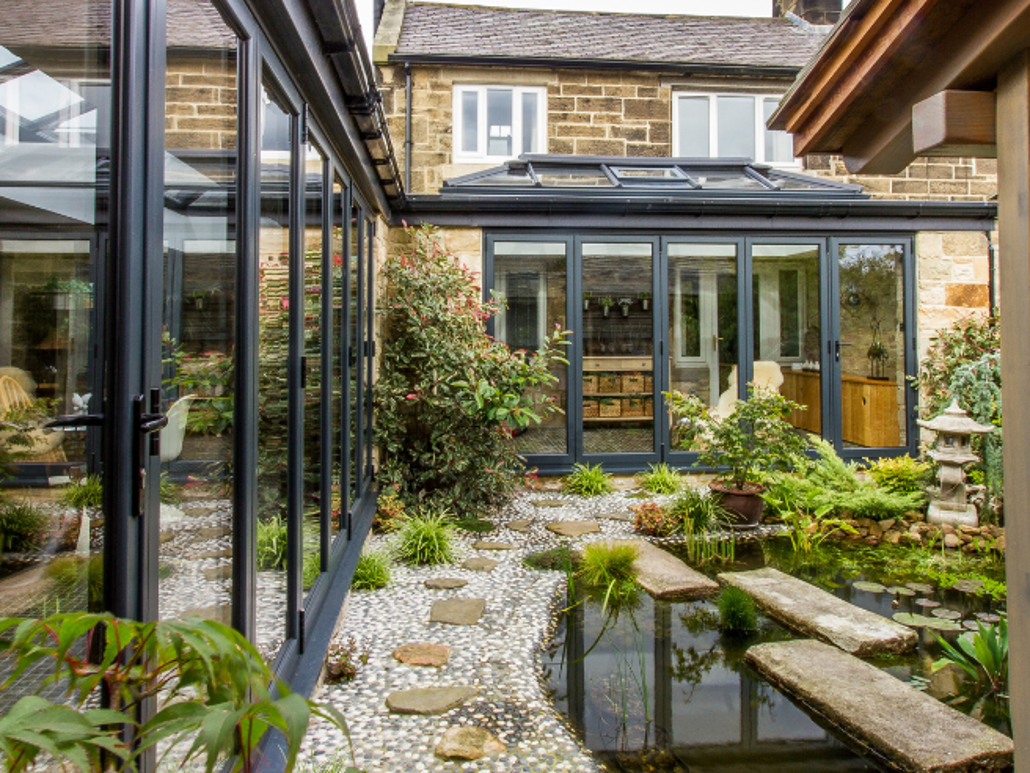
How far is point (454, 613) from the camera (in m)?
4.102
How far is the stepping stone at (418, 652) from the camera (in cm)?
356.5
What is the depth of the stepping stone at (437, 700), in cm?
311.5
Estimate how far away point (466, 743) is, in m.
2.768
